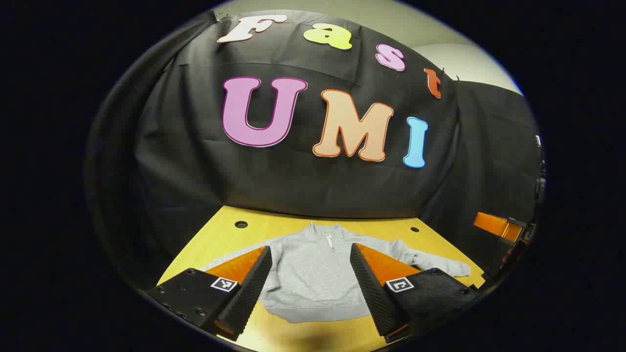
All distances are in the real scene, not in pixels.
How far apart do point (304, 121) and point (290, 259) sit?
0.521m

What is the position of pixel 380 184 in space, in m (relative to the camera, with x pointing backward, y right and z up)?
(-0.646, 0.296, -0.026)

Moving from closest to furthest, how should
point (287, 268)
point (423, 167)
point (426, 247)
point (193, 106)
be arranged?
point (287, 268) < point (193, 106) < point (426, 247) < point (423, 167)

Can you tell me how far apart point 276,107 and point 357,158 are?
0.379 meters

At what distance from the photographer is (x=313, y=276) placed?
0.349 meters

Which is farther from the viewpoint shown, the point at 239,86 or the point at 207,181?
the point at 207,181

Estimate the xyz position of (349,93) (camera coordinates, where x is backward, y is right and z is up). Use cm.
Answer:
(-49.9, 13.7, 36.7)

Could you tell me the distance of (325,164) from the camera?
59.6cm

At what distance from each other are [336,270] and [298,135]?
1.711ft

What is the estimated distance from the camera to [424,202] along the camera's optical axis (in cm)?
72.0

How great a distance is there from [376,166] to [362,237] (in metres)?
0.335

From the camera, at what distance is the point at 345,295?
0.281 meters

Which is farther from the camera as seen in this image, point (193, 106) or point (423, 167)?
point (423, 167)

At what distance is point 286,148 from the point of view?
55.9 centimetres

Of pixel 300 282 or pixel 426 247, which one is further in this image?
pixel 426 247

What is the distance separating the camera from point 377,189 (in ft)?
2.145

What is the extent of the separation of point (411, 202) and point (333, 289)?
0.636 m

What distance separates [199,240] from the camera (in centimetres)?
37.8

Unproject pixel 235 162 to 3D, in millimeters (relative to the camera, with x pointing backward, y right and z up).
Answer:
(-559, -305, 77)

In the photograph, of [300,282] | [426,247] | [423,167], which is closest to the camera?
[300,282]

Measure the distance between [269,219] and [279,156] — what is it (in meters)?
0.296

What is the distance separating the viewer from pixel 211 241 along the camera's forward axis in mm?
392

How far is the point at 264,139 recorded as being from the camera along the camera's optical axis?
1.751 ft
